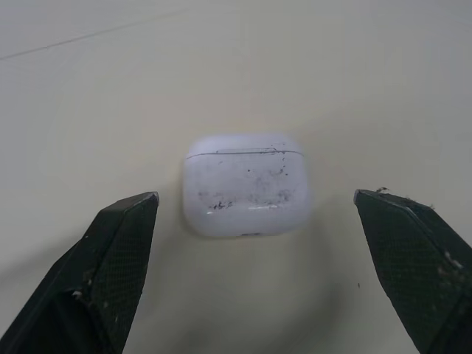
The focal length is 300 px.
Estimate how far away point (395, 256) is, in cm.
7.5
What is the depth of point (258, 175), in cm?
10.5
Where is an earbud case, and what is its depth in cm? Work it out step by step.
Pixel: (245, 185)
Endpoints: (182, 187), (308, 182)
Apparent size = sqrt((308 - 182)**2 + (187 - 182)**2) = 126 px
Real size ~ 4.6 cm
Distance = focal length * real size / apparent size = 300 * 4.6 / 126 = 11.0 cm
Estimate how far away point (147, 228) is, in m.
0.09
